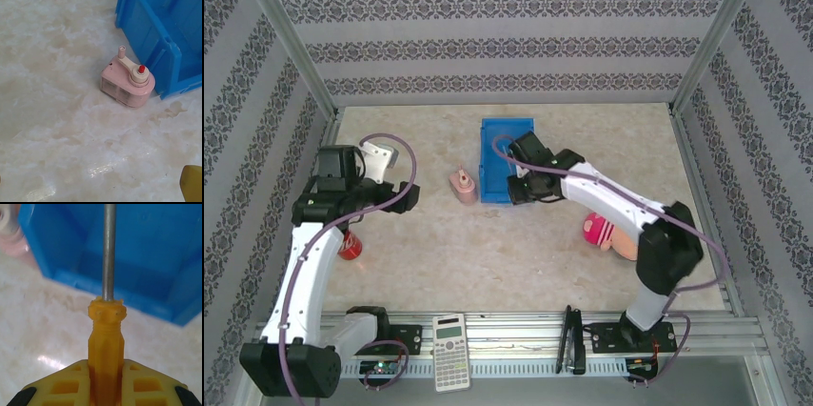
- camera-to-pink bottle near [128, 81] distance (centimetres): 29.8
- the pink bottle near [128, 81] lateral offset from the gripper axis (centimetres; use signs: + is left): -6.3
